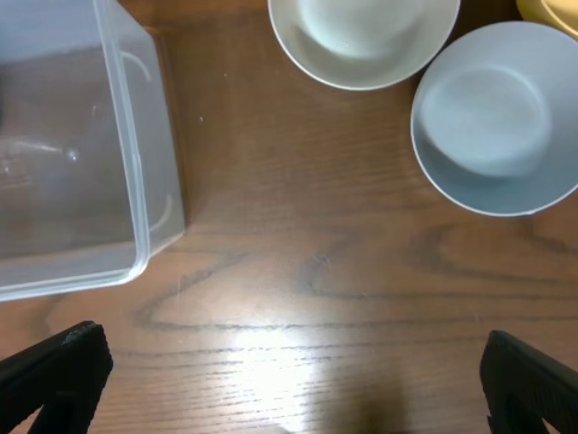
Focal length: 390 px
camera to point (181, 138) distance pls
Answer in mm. 309 mm
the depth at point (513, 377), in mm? 78 mm
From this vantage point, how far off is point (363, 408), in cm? 32.0 cm
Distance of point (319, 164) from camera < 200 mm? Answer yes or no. no
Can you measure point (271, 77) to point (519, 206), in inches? 7.8 in
